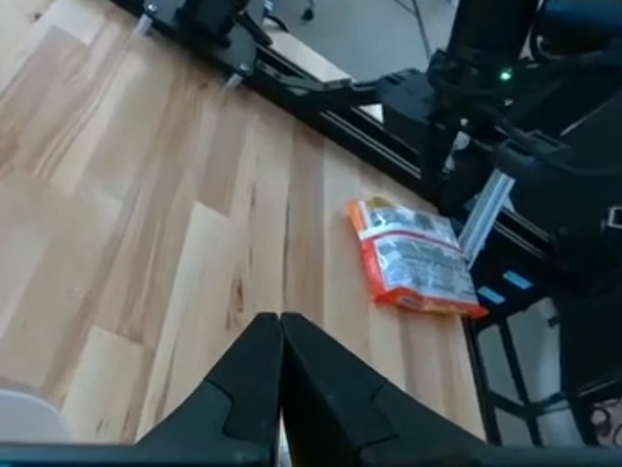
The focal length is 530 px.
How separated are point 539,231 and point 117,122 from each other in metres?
0.605

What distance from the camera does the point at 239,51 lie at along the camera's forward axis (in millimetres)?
561

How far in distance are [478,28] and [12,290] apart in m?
0.381

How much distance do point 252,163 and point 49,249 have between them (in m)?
0.232

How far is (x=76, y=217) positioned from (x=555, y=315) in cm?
295.2

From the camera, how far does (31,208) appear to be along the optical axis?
321 millimetres

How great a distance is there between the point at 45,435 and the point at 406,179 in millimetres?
550

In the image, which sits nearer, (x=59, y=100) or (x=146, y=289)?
(x=146, y=289)

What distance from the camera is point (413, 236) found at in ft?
1.735

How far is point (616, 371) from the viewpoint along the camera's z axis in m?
2.340

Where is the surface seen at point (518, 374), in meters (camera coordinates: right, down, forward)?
(0.886, 0.613, 2.424)

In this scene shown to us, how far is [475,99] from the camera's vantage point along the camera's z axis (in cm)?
45.1

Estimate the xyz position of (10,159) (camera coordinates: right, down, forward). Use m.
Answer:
(-0.200, -0.050, 0.331)

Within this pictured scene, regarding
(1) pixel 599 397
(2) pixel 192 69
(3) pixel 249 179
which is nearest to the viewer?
(3) pixel 249 179

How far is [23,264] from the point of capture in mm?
295

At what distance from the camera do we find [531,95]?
23.63 inches

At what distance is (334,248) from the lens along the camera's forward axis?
507 millimetres

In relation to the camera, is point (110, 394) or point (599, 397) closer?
point (110, 394)

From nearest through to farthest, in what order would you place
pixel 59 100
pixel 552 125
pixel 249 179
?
pixel 59 100 < pixel 249 179 < pixel 552 125

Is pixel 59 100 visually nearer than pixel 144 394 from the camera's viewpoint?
No

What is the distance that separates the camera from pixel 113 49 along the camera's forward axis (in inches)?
18.41

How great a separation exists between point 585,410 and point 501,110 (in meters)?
2.272

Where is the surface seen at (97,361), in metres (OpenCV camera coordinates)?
(-0.124, 0.074, 0.292)
